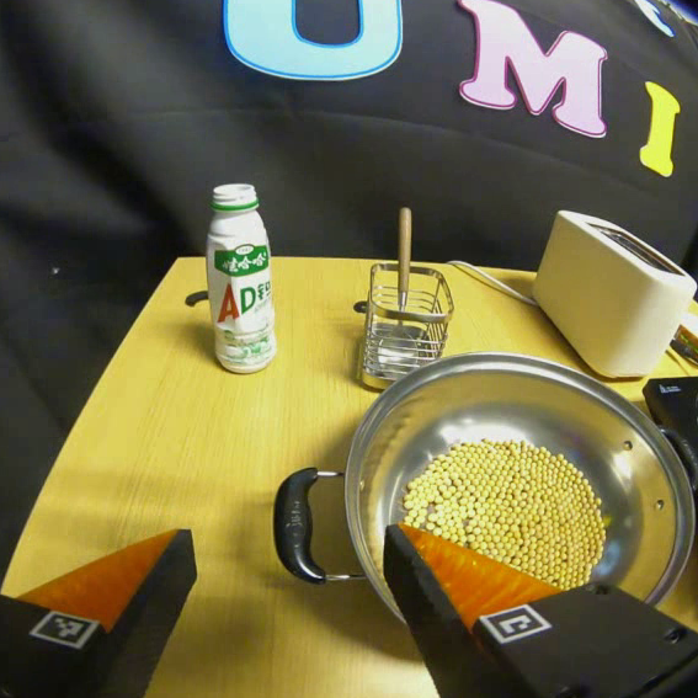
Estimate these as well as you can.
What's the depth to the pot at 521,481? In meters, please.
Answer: 0.267 meters
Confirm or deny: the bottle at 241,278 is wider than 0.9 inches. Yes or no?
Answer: yes
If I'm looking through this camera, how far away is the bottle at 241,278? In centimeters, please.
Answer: 32.6 centimeters
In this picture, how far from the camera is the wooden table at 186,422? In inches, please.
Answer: 13.4 inches
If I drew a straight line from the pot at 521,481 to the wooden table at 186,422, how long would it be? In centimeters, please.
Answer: 29.0 centimeters
